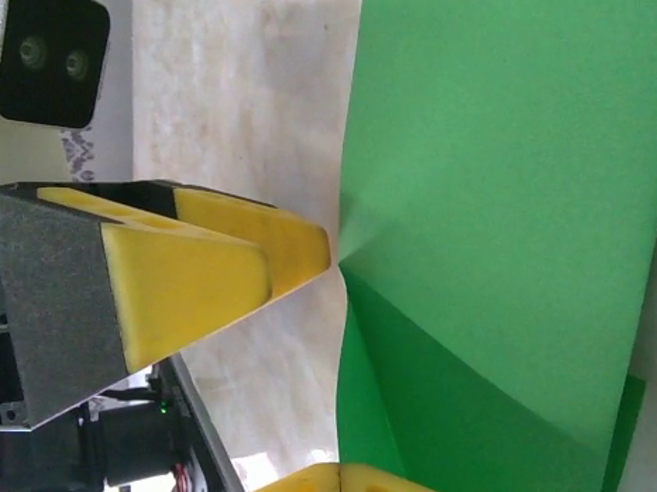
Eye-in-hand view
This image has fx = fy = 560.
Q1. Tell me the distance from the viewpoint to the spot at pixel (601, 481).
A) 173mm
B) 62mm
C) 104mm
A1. C) 104mm

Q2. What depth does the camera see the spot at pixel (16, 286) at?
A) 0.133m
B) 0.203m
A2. A) 0.133m

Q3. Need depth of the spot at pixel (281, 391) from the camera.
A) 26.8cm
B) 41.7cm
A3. A) 26.8cm

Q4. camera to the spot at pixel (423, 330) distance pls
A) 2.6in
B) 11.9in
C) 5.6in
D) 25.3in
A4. C) 5.6in

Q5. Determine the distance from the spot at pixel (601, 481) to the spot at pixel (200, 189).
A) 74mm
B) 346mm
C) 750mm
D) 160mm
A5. D) 160mm

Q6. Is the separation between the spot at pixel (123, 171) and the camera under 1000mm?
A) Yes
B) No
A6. A) Yes

